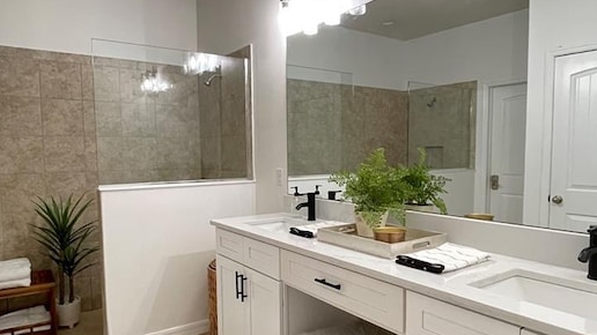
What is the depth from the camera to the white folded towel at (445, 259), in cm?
153.7
